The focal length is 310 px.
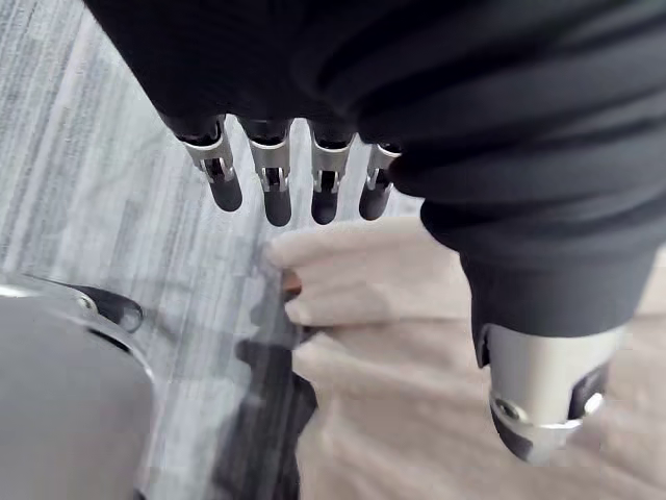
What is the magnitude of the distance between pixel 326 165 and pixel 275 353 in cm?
53.9

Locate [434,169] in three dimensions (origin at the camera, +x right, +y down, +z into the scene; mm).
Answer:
(18, -18, 62)

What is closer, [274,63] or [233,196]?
[274,63]

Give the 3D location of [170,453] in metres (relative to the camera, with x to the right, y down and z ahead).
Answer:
(-0.319, 0.360, 0.582)

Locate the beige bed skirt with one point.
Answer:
(415, 344)

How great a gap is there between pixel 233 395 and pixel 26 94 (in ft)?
2.15

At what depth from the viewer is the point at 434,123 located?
0.06 m

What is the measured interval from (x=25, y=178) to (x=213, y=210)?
0.32 meters

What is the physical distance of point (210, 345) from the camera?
0.60m

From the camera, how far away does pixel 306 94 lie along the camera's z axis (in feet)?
0.25

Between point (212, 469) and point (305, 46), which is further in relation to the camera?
point (212, 469)

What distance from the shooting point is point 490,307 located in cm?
7.2

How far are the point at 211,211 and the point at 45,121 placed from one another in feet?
1.04

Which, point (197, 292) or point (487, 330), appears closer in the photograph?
point (487, 330)

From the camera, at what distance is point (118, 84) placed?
569mm

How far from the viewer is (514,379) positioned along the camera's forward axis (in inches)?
2.97

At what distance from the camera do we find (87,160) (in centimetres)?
55.9

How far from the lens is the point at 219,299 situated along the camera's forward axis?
0.60m
